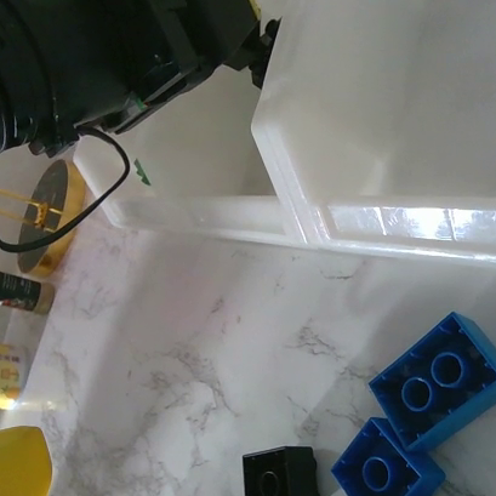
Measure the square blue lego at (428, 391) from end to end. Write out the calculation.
Physical span ≈ 5.0 cm
Edge pixels: (390, 421), (492, 344)
Apparent span = √((492 − 390)² + (421 − 344)²) = 128 px
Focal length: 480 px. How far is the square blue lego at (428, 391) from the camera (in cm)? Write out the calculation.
Depth = focal length × physical span ÷ apparent span = 480 × 5.0 ÷ 128 = 18.8 cm
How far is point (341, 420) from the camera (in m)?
0.234
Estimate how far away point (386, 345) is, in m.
0.227
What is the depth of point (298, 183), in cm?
21.2
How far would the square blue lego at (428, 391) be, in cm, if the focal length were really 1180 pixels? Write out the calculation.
Depth = focal length × physical span ÷ apparent span = 1180 × 5.0 ÷ 128 = 46.1 cm
